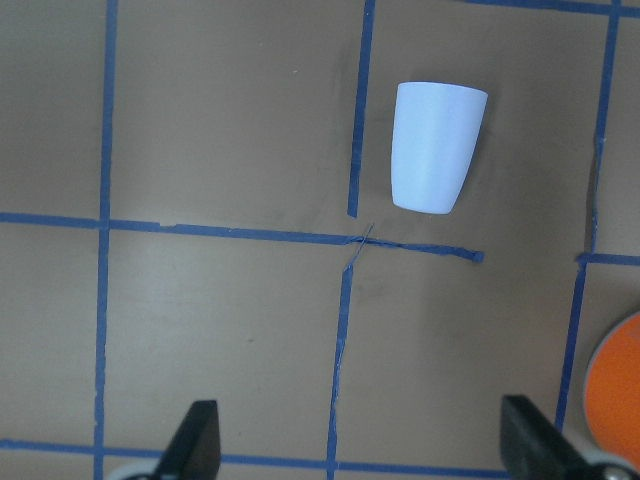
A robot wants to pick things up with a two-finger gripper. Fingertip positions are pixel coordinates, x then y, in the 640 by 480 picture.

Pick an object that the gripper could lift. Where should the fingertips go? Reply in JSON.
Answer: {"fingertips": [[382, 145], [479, 159]]}

